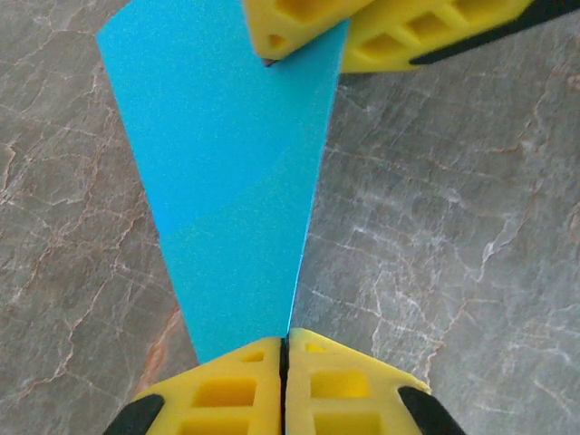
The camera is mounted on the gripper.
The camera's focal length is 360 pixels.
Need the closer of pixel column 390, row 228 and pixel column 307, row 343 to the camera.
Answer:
Pixel column 307, row 343
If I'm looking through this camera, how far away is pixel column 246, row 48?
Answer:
~0.124 metres
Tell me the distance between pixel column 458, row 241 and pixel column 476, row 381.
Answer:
~0.045 metres
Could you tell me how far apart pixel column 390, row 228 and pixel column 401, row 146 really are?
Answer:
~0.033 metres
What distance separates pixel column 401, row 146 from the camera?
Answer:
~0.135 metres
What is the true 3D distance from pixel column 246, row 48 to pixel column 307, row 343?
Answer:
~0.100 metres
